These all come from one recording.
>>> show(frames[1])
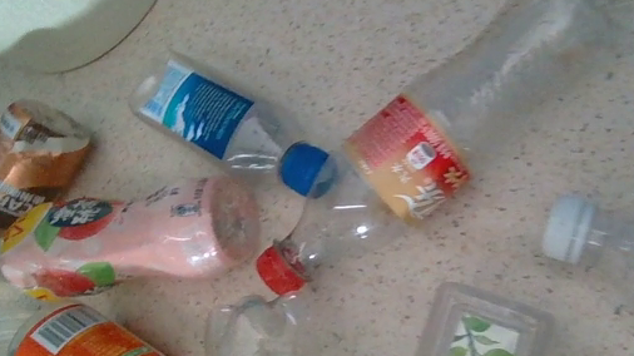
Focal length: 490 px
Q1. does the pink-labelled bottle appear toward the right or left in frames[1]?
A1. left

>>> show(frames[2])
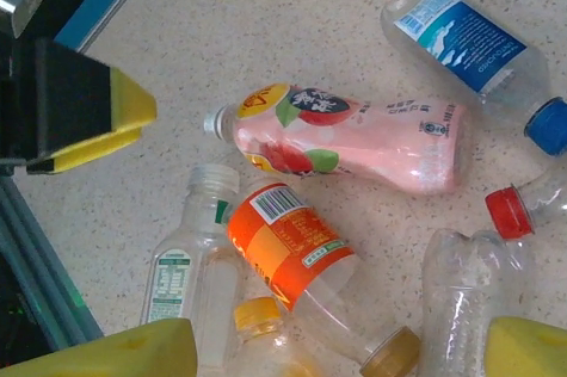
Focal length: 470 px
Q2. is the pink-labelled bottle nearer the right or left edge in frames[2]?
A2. right

